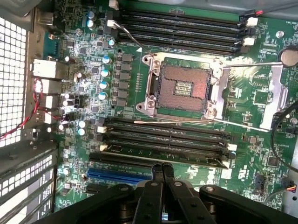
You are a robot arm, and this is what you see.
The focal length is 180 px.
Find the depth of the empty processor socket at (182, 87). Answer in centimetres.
21.4 centimetres
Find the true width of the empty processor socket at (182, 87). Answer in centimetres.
5.7 centimetres
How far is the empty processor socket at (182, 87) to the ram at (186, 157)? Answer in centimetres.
8.1 centimetres
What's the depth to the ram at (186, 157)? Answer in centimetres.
20.9 centimetres
